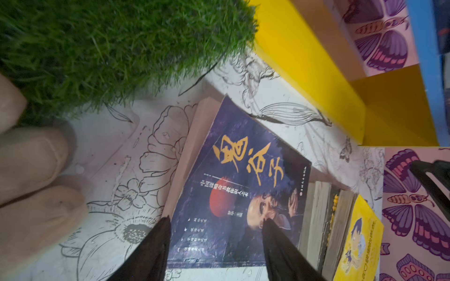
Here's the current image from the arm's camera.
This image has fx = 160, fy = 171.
Question: Which side of the image is free of the beige glove at (41,217), right or left?
Answer: right

Question: Pulling the beige glove at (41,217) to centre it in the picture: is the trailing edge its left or right side?
Answer: left

